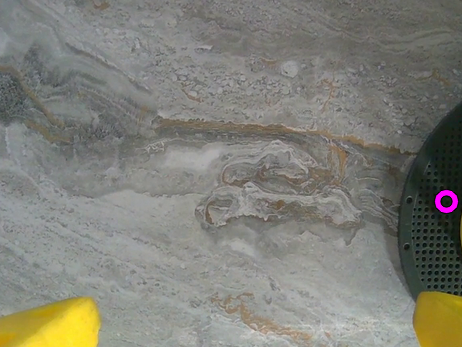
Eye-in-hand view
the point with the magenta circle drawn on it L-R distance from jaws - Right: 12.3 centimeters
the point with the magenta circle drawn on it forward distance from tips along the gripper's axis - 11.0 centimeters
